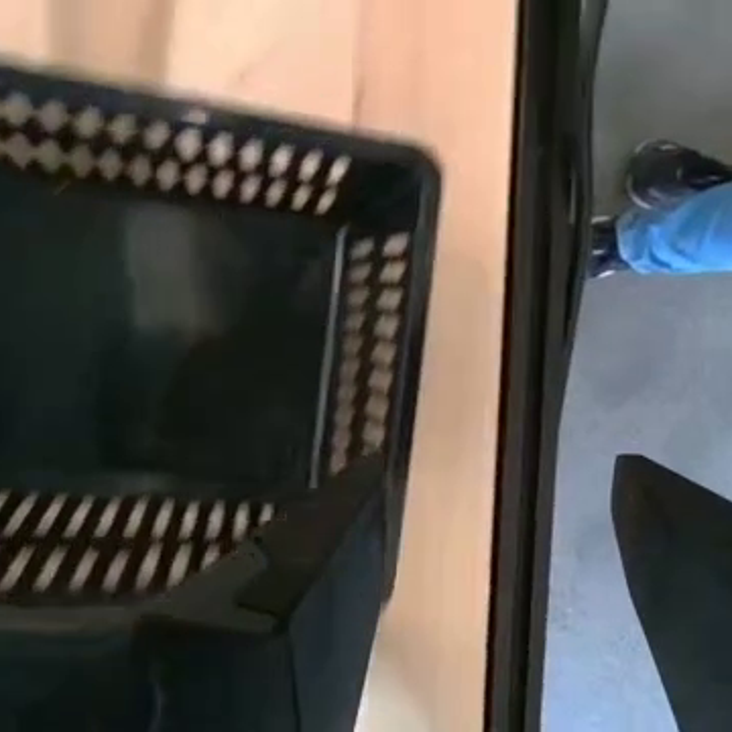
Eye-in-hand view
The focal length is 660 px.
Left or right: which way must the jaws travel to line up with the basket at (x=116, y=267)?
I'm going with left.
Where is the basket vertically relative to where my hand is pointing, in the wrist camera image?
Approximately 0.8in up.
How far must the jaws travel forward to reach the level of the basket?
3.4in forward.
